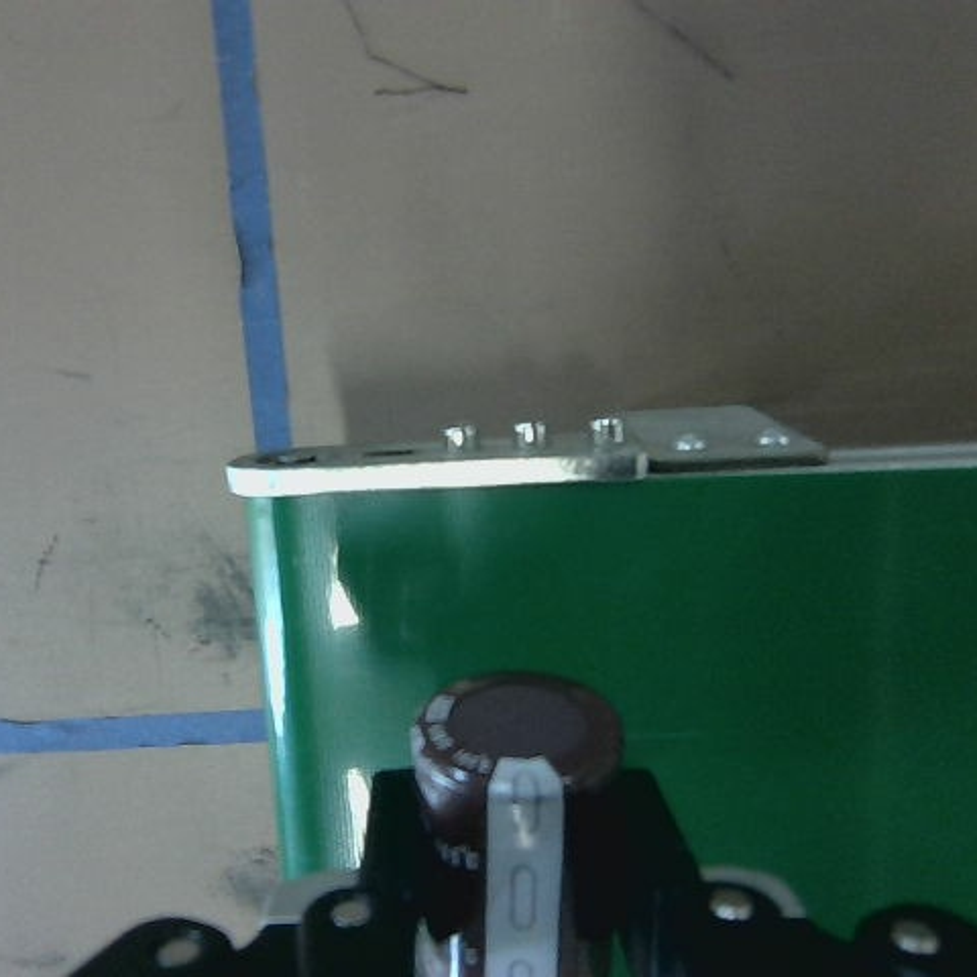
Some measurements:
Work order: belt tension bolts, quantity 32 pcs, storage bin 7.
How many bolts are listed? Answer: The work order lists 32 pcs of belt tension bolts.
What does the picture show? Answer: A gripper holding a dark brown cylinder over a glossy green surface with a metal edge, next to a scuffed surface marked with blue tape.
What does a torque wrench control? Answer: How tightly a fastener is turned.
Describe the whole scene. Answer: A black gripper holds a dark brown cylindrical object with pale markings above a shiny green belt-like surface. The green surface has a metal bracket with bolts along its edge. Around it is a scuffed, tan-grey surface with strips of blue tape.
